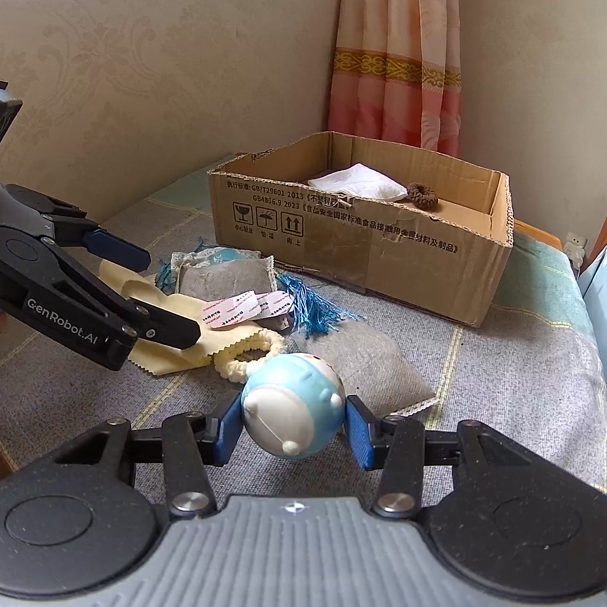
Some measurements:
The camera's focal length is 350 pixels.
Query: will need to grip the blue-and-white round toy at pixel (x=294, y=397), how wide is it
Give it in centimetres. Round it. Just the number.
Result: 4
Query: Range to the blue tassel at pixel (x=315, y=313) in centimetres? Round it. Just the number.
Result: 23
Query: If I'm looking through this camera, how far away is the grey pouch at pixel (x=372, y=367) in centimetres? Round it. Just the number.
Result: 20
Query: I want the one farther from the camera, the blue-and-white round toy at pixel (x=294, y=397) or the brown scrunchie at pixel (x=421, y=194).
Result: brown scrunchie
